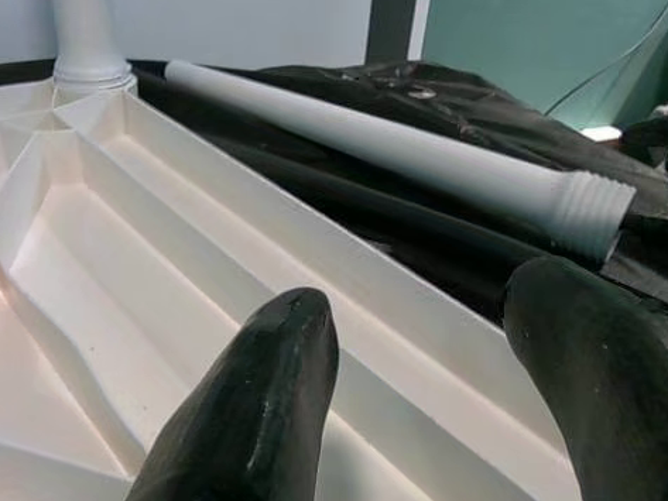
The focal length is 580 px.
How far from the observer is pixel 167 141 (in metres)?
0.33

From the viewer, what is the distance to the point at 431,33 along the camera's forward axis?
0.86 meters

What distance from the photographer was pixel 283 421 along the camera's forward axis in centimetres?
6.5

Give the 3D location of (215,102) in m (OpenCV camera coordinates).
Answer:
(-0.084, -0.106, 0.415)

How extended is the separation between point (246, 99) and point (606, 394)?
354 mm

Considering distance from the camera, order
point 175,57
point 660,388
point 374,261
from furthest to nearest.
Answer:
point 175,57 > point 374,261 > point 660,388

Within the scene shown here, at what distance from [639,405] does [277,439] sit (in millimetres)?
40

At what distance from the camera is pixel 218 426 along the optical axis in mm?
63

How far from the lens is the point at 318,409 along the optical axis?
0.269 feet

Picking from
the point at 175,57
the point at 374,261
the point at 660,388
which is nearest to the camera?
the point at 660,388

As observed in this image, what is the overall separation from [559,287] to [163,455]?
6.0 centimetres

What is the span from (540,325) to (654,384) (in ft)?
0.09

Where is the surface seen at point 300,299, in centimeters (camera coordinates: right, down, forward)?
(-0.5, 0.8, 9.3)

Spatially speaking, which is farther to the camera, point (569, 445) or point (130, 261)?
point (130, 261)

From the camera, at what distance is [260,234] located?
28.5 centimetres

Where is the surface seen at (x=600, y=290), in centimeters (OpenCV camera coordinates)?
(3.8, 0.6, 8.1)

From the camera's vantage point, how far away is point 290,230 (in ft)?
0.91

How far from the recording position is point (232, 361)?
0.07m

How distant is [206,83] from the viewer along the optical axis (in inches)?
16.34

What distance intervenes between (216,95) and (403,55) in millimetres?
492

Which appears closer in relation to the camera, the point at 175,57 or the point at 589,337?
the point at 589,337

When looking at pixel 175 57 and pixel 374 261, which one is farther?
pixel 175 57
